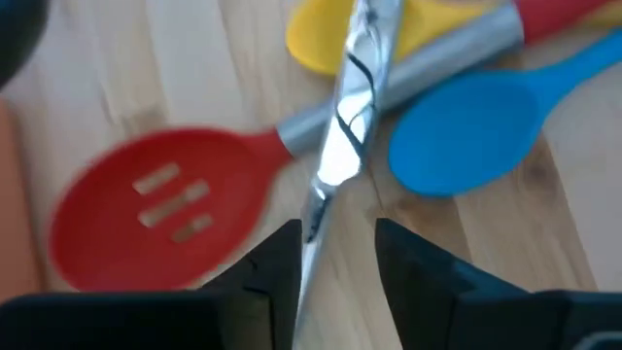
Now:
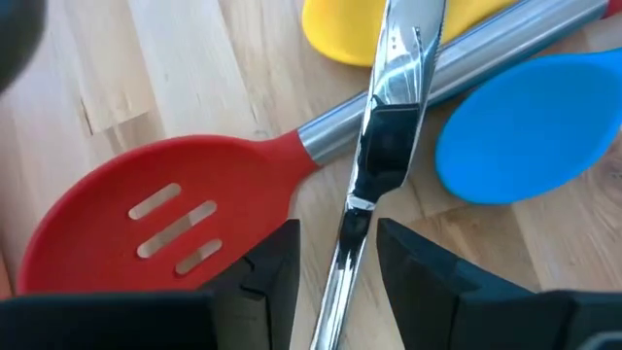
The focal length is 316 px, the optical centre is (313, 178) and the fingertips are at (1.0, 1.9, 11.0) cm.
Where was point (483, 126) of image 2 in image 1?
[428, 129]
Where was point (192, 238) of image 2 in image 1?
[187, 213]
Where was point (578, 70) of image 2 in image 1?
[504, 86]
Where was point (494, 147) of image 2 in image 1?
[436, 146]
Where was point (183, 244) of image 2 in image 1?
[179, 217]
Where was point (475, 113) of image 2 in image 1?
[421, 117]
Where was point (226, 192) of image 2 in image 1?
[217, 176]
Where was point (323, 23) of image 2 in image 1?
[302, 40]
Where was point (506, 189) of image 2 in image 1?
[448, 180]
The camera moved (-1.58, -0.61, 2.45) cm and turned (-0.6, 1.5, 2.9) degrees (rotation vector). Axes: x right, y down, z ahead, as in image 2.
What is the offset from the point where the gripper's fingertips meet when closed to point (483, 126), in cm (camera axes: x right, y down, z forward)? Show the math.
In image 1: (428, 129)
Lens distortion: small
Corrected for the turn = (428, 129) rotated by (0.6, -1.5, -2.9) degrees = (416, 121)
Disparity in x = 416 - 483 = -67 px
Pixels from centre = 416 - 313 = 103 px
Depth = (focal length * move right - pixels from centre * move ahead) / disparity = (316 * (-1.58) - 103 * 2.45) / (-67) = (-499.28 - 252.35) / (-67) = -751.63 / (-67) = 11.2 cm
Right of the camera = (x - centre x) * depth / focal length = (483 - 313) * 11.2 / 316 = 6.0 cm
Down from the camera = (y - centre y) * depth / focal length = (126 - 178) * 11.2 / 316 = -1.8 cm
From the fingertips = (right, down, depth) - fingertips = (6.0, -1.8, 11.2) - (1.0, 1.9, 11.0) = (5.0, -3.7, 0.2) cm
Would the fingertips close on that exact spot? no
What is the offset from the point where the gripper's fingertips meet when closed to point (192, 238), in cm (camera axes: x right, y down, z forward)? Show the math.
In image 1: (187, 213)
Lens distortion: small
Corrected for the turn = (187, 213) rotated by (0.6, -1.5, -2.9) degrees = (179, 217)
Disparity in y = 217 - 238 = -21 px
Pixels from centre = 217 - 178 = 39 px
Depth = (focal length * move down - pixels from centre * move ahead) / disparity = (316 * (-0.61) - 39 * 2.45) / (-21) = (-192.76 - 95.55) / (-21) = -288.31 / (-21) = 13.7 cm
Right of the camera = (x - centre x) * depth / focal length = (192 - 313) * 13.7 / 316 = -5.2 cm
Down from the camera = (y - centre y) * depth / focal length = (238 - 178) * 13.7 / 316 = 2.6 cm
From the fingertips = (right, down, depth) - fingertips = (-5.2, 2.6, 13.7) - (1.0, 1.9, 11.0) = (-6.2, 0.7, 2.7) cm
Would the fingertips close on that exact spot? no
